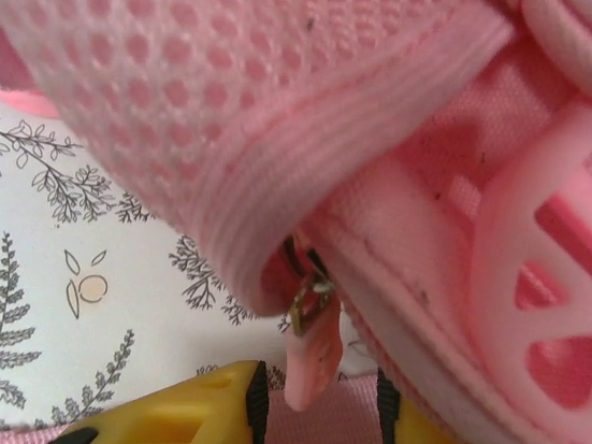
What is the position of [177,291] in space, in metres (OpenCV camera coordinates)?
(-0.032, 0.019, 0.117)

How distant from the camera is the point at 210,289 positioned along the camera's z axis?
11.9cm

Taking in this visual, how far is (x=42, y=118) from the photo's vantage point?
0.133m

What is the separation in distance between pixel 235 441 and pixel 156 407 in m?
0.016

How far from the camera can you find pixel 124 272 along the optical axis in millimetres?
117

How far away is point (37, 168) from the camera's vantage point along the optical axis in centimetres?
12.6

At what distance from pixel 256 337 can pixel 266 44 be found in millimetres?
89

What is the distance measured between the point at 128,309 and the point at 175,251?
0.020 meters

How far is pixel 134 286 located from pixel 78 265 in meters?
0.016

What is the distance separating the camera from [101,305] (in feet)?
0.369

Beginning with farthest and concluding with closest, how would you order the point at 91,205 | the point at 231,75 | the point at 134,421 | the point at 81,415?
the point at 91,205, the point at 81,415, the point at 134,421, the point at 231,75

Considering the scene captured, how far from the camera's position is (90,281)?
0.376 ft

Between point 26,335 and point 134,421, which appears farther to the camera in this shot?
point 26,335

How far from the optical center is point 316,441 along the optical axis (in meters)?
0.106

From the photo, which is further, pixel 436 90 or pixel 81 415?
pixel 81 415

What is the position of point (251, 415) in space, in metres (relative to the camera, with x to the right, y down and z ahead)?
(-0.008, 0.035, 0.077)

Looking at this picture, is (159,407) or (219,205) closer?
(219,205)

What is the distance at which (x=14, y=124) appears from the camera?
0.130 meters

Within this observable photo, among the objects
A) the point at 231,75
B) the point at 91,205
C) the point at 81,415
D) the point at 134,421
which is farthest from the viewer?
the point at 91,205

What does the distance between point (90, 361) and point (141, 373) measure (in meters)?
0.013

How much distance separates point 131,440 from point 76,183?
0.283 ft

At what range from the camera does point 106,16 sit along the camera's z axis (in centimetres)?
4.0

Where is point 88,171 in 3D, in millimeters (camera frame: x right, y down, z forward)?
(-62, -15, 128)
